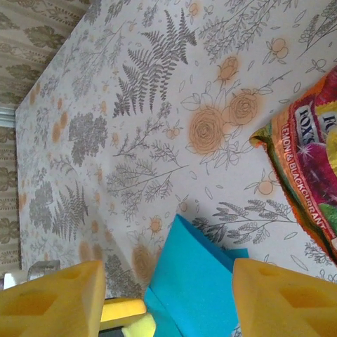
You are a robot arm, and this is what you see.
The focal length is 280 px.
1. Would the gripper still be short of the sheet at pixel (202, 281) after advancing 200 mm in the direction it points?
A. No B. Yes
A
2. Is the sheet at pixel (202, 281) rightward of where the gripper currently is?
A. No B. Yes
B
